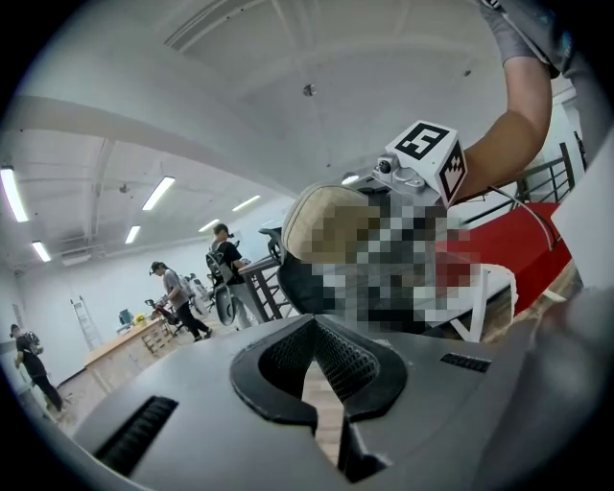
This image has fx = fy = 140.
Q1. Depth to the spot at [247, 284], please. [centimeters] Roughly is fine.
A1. The camera is 147 cm from the spot at [247, 284].

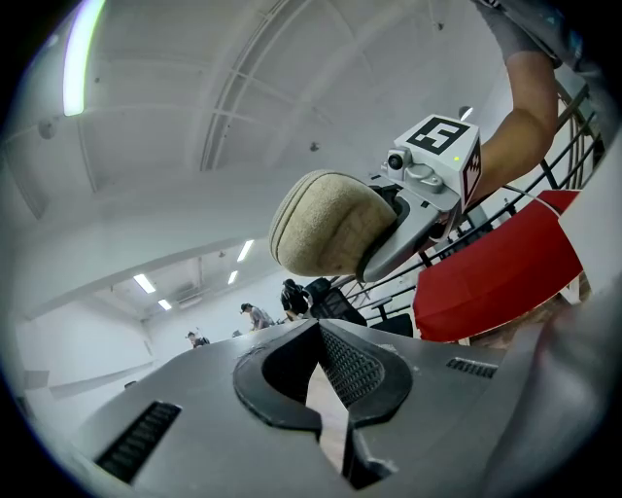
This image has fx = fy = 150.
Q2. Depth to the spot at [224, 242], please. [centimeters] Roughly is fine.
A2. The camera is 194 cm from the spot at [224, 242].

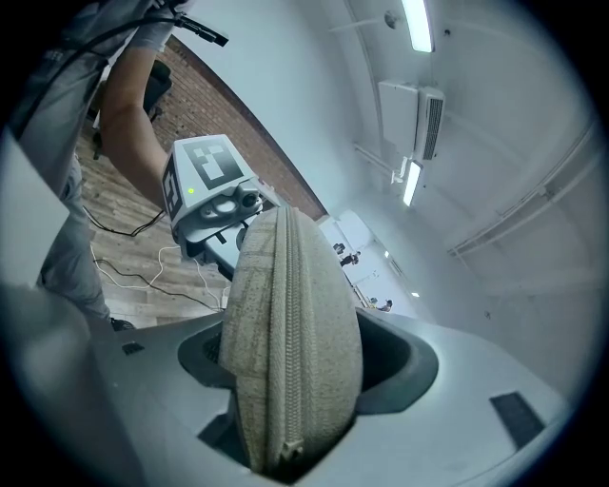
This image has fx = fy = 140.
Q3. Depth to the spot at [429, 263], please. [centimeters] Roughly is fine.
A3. The camera is 340 cm from the spot at [429, 263].

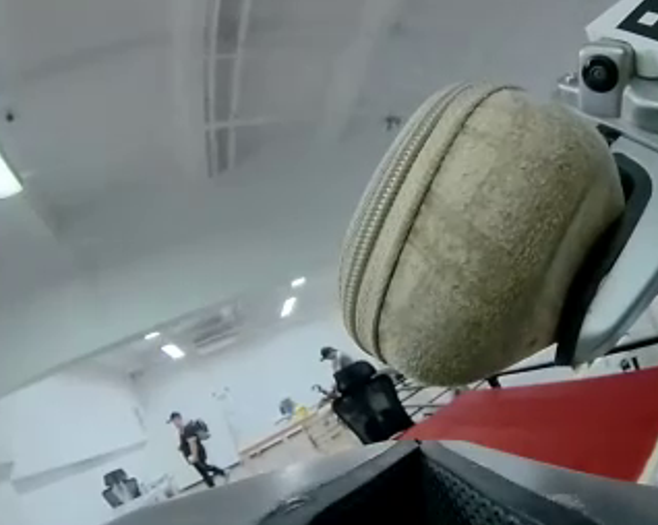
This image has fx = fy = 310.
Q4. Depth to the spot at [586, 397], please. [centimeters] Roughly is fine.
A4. The camera is 89 cm from the spot at [586, 397].

